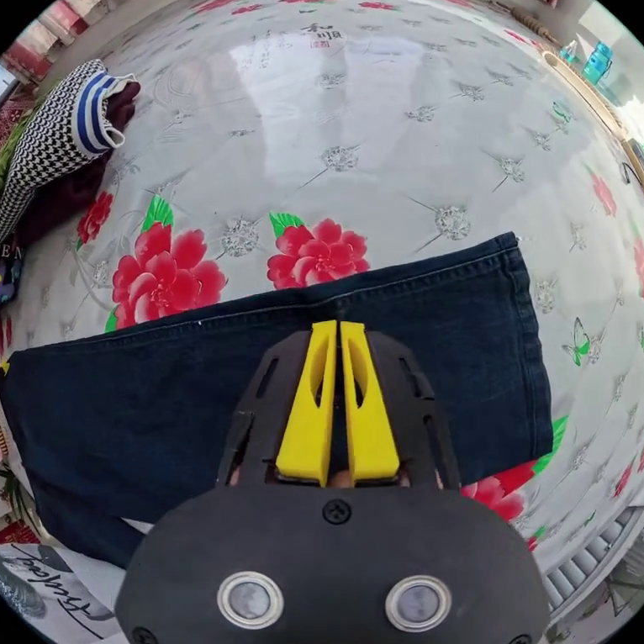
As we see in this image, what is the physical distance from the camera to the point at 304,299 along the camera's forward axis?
21.2cm

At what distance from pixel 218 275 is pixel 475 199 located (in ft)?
0.95

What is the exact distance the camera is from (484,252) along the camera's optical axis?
0.20 m

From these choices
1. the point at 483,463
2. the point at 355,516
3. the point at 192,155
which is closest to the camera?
the point at 355,516

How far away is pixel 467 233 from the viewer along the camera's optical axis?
0.689ft

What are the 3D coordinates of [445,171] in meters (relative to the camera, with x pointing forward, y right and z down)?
(0.214, 0.137, -0.170)

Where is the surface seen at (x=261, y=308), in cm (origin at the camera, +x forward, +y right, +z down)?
(21.3, -5.6, -1.2)

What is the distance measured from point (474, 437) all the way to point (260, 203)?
0.33m

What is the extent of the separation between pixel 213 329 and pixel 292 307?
8.0 cm

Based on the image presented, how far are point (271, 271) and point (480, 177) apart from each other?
0.26m

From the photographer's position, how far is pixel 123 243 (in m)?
0.24

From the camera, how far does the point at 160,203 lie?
23.8cm

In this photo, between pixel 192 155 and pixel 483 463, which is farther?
pixel 192 155

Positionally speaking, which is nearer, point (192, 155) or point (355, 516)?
point (355, 516)

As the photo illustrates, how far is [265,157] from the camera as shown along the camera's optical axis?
0.23 meters

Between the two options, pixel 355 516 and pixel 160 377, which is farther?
pixel 160 377

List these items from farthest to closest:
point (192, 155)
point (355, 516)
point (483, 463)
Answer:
point (192, 155)
point (483, 463)
point (355, 516)

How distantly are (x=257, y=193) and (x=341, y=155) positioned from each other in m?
0.10

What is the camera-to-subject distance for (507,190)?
207mm

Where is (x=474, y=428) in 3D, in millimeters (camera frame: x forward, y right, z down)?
(193, 153, 106)

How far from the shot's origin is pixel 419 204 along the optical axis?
0.707 ft

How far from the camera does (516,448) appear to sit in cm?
18.2

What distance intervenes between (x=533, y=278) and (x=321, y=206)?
0.25 metres
